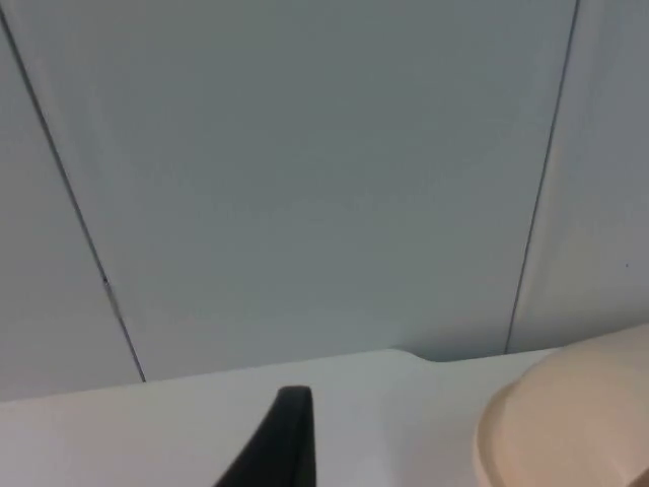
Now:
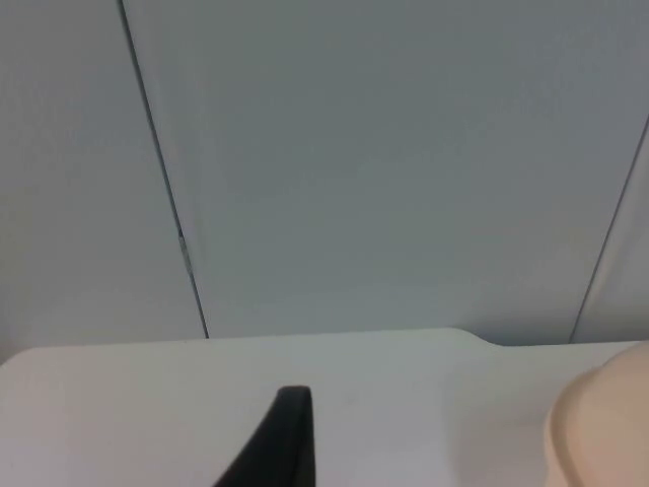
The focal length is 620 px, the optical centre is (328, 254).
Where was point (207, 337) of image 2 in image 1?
[144, 381]
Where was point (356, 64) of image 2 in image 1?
[263, 100]
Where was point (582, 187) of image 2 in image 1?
[496, 202]
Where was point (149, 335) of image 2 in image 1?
[82, 385]
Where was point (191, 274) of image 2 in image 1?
[119, 319]
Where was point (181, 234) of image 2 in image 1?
[104, 280]
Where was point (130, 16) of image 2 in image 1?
[29, 68]
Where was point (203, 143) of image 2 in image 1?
[118, 187]
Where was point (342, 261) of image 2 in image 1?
[273, 292]
